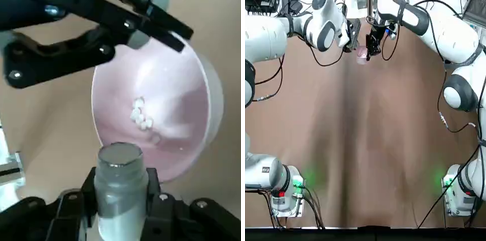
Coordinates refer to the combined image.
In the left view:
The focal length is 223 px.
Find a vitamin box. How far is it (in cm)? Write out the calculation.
Location: (122, 198)
Opposite edges: (95, 191), (146, 191)
Span in pixels = 146 - 95 = 51 px
Physical span ≈ 2.8 cm
Depth = focal length × physical span / span in pixels = 223 × 2.8 / 51 = 12.2 cm
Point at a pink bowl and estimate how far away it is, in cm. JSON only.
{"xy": [150, 97], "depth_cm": 21.1}
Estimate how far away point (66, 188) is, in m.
0.448
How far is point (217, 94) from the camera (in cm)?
14.9
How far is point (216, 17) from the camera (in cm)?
35.1
